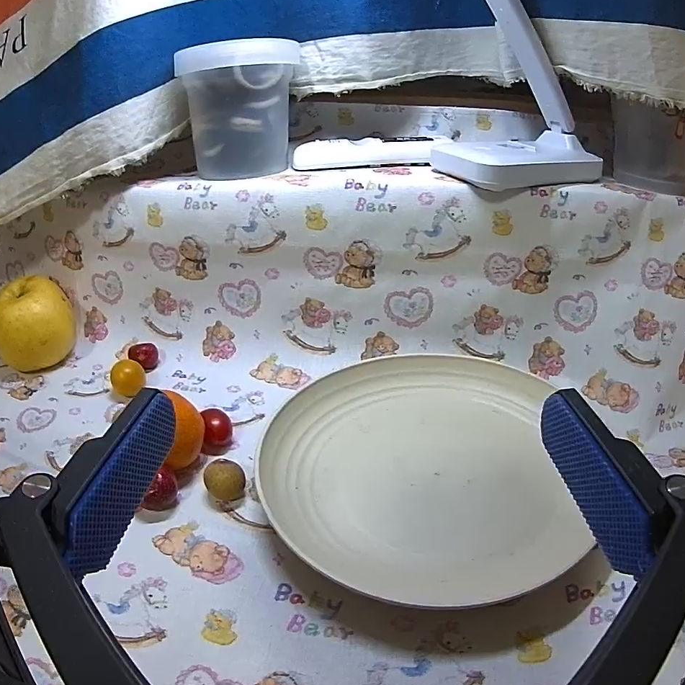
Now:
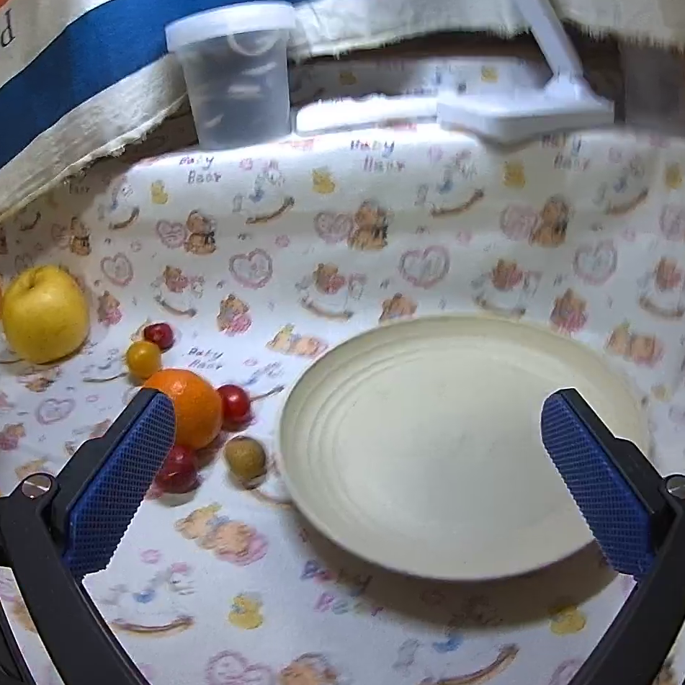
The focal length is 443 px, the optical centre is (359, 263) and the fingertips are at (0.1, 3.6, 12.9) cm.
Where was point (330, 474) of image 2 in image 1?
[308, 501]
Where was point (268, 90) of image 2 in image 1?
[269, 124]
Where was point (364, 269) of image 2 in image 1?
[350, 306]
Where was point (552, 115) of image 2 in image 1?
[542, 165]
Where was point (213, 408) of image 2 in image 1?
[196, 429]
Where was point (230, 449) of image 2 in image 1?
[210, 471]
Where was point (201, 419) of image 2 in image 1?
[184, 439]
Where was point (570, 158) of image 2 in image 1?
[557, 209]
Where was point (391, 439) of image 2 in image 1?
[369, 470]
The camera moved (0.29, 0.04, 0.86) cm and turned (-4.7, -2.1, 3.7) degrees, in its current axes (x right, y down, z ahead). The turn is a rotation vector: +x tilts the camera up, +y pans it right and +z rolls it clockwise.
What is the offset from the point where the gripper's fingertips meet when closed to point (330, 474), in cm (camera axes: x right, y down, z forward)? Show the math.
Same point in image 1: (308, 501)
Lens distortion: too large to triangulate
Depth ≈ 20.8 cm
Right of the camera ≈ -1.5 cm
Down from the camera ≈ 10.8 cm
Offset = (right, down, depth) − fingertips = (-1.5, 10.8, 20.8) − (0.1, 3.6, 12.9) = (-1.6, 7.2, 7.9) cm
Is that point where the fingertips would close? no
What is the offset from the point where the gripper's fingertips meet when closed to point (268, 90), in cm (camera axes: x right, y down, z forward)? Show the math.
Same point in image 1: (269, 124)
Lens distortion: too large to triangulate
Depth ≈ 31.0 cm
Right of the camera ≈ -6.9 cm
Down from the camera ≈ -13.0 cm
Offset = (right, down, depth) − fingertips = (-6.9, -13.0, 31.0) − (0.1, 3.6, 12.9) = (-7.0, -16.6, 18.1) cm
Is that point where the fingertips would close? no
